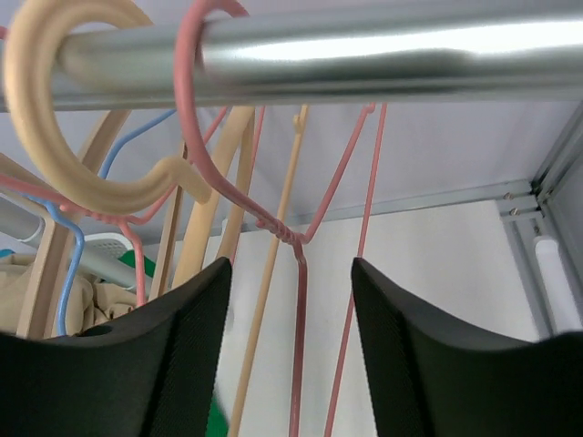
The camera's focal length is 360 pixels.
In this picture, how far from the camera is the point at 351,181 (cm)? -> 56.5 cm
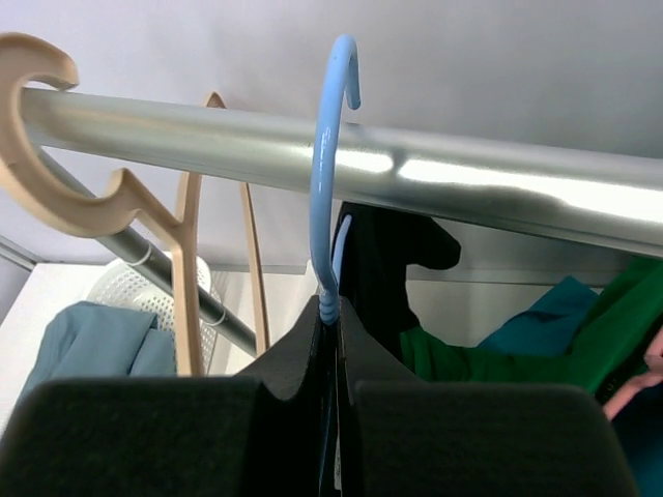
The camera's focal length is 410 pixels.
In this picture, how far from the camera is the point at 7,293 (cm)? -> 84.0 cm
